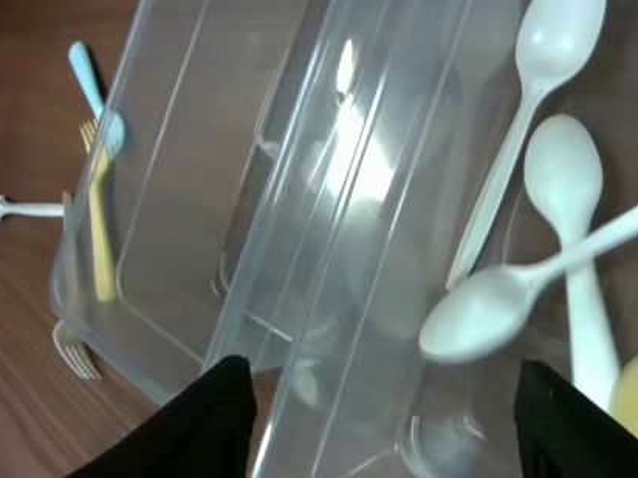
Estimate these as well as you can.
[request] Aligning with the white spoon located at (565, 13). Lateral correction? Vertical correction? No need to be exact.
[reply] 0.08 metres right, then 0.05 metres up
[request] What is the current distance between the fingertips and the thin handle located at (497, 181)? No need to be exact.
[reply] About 0.17 metres
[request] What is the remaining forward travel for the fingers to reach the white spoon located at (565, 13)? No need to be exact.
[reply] About 0.17 metres
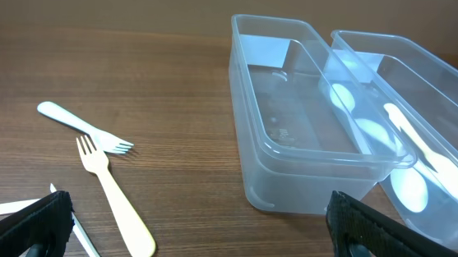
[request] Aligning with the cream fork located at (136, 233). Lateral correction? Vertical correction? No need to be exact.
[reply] 0.06 metres left, then 0.13 metres down
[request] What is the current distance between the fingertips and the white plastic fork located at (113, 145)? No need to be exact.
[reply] About 0.25 metres
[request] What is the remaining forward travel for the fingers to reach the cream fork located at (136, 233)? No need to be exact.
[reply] About 0.10 metres
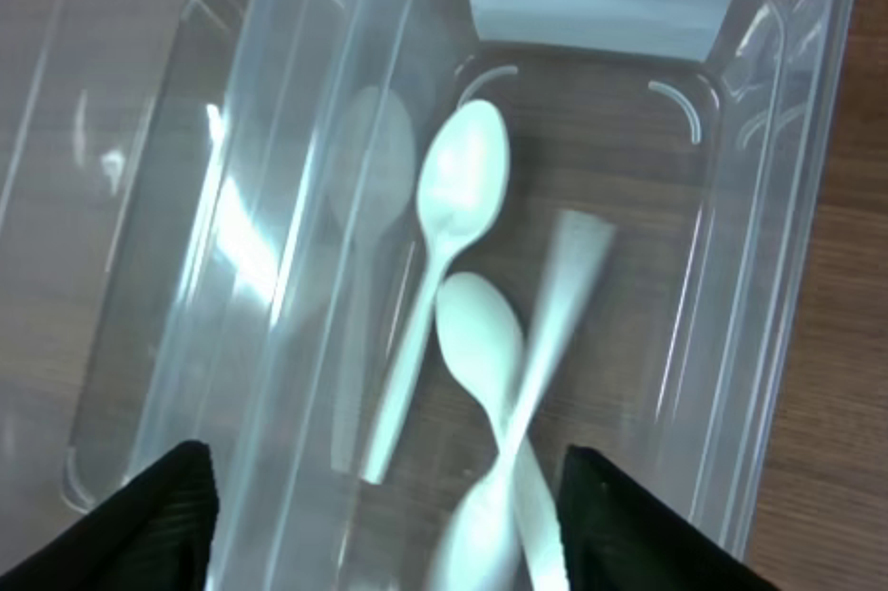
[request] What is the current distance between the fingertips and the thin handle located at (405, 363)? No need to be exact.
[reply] About 0.17 metres
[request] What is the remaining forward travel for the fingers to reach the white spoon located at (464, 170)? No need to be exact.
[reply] About 0.18 metres
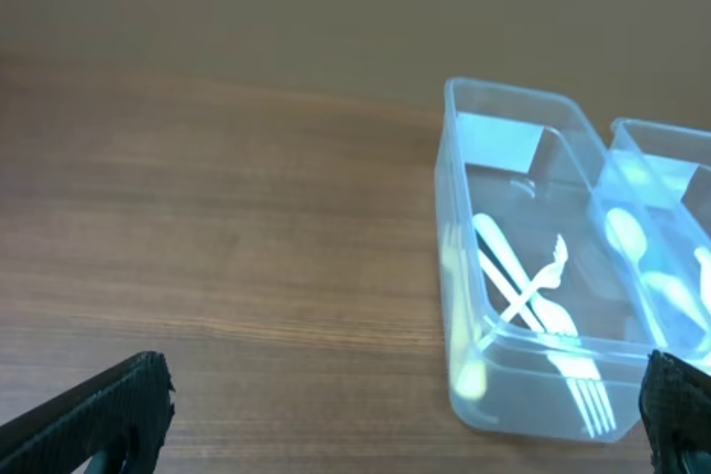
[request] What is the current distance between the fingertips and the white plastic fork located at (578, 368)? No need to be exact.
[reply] About 0.18 metres
